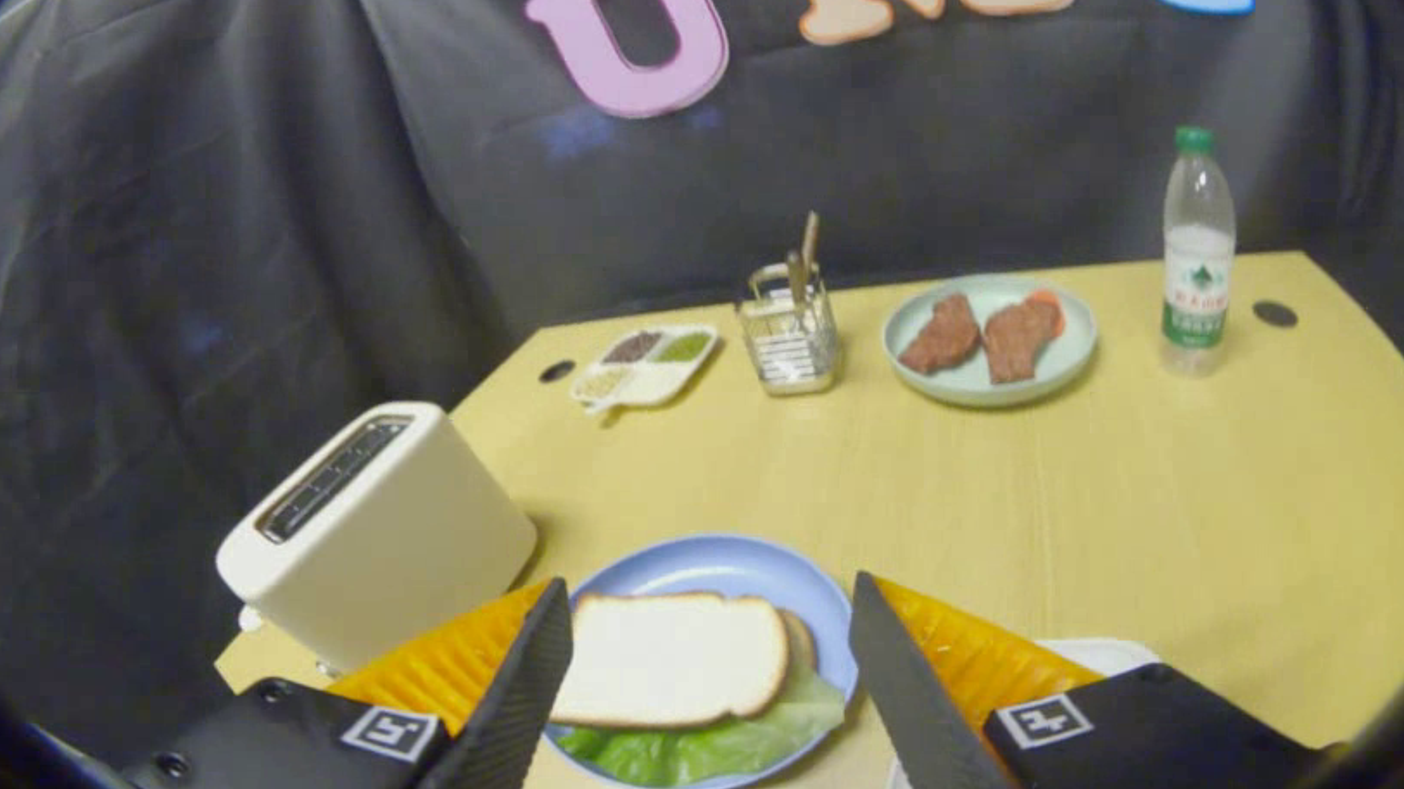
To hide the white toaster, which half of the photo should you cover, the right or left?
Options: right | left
left
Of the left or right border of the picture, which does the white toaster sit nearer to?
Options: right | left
left
